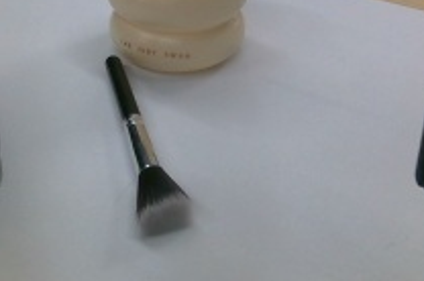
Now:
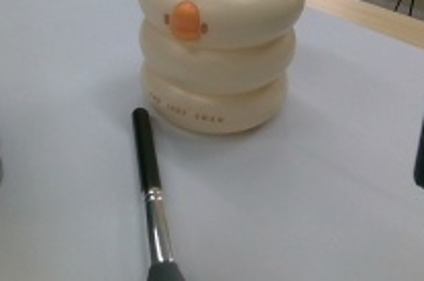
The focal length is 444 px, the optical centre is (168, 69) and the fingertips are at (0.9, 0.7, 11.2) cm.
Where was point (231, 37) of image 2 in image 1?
out of view
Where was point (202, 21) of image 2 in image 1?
out of view
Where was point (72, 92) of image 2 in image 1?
[45, 52]
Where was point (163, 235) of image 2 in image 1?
[147, 148]
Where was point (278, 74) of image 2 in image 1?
[235, 12]
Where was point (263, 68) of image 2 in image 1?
[222, 5]
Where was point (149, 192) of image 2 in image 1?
[130, 119]
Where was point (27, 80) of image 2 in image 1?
out of view
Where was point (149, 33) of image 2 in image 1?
out of view
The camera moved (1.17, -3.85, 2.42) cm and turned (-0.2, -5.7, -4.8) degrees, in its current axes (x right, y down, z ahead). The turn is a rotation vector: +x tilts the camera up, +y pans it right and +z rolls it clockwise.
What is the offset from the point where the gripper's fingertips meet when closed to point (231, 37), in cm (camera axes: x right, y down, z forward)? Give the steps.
Same point in image 1: out of view, so can't triangulate
Depth ≈ 24.3 cm
Right of the camera = (x - centre x) · depth / focal length = (231 - 168) · 24.3 / 444 = 3.4 cm
Down from the camera = (y - centre y) · depth / focal length = (37 - 69) · 24.3 / 444 = -1.8 cm
Offset = (right, down, depth) - fingertips = (3.4, -1.8, 24.3) - (0.9, 0.7, 11.2) = (2.5, -2.5, 13.1) cm
Would the fingertips close on that exact spot? no
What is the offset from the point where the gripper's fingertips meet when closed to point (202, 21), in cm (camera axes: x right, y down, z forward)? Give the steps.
Same point in image 1: out of view, so can't triangulate
Depth ≈ 23.9 cm
Right of the camera = (x - centre x) · depth / focal length = (202 - 168) · 23.9 / 444 = 1.8 cm
Down from the camera = (y - centre y) · depth / focal length = (21 - 69) · 23.9 / 444 = -2.6 cm
Offset = (right, down, depth) - fingertips = (1.8, -2.6, 23.9) - (0.9, 0.7, 11.2) = (0.9, -3.3, 12.7) cm
Would the fingertips close on that exact spot? no
